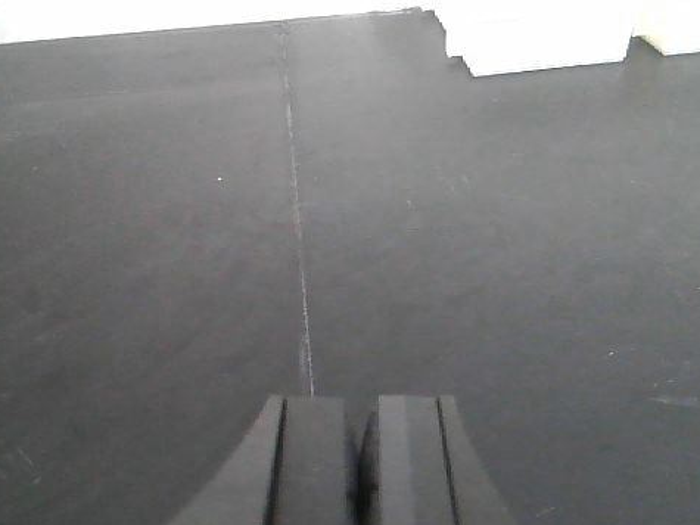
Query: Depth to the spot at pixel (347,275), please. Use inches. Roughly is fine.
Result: 15 inches
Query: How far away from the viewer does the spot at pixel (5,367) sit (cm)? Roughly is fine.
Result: 34 centimetres
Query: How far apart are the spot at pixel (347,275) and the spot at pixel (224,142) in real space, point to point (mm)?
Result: 195 millimetres
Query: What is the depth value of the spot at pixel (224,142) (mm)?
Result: 528 millimetres
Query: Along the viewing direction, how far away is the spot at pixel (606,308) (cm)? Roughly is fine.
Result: 34 centimetres
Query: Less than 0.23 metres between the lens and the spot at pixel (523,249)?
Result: no
